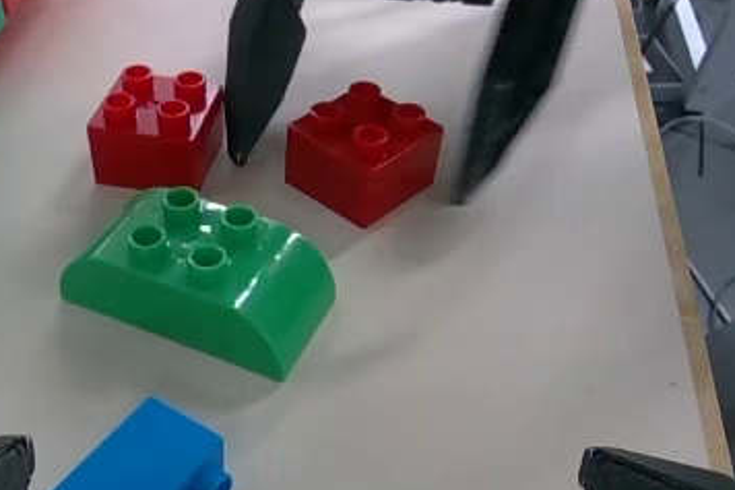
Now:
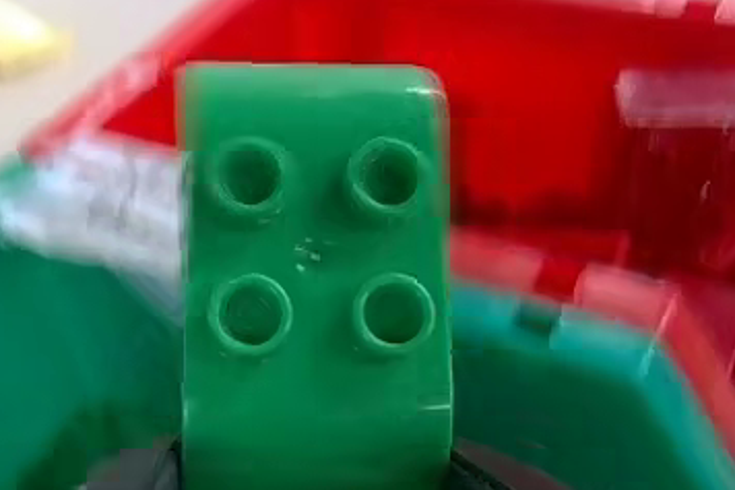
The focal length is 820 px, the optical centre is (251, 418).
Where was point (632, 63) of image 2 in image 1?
out of view
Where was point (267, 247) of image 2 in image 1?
out of view
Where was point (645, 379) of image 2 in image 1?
out of view
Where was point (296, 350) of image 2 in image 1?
out of view
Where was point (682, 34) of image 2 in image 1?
out of view
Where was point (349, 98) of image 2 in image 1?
out of view
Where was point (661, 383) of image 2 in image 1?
out of view
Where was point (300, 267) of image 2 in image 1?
out of view
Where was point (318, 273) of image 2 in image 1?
out of view
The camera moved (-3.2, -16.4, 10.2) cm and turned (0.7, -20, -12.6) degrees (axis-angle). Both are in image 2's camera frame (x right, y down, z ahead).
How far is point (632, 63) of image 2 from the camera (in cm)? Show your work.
Same point in image 1: out of view, so can't triangulate
Depth by eye ~ 20.5 cm
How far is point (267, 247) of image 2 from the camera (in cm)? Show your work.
Same point in image 1: out of view, so can't triangulate
Depth by eye ~ 9.3 cm
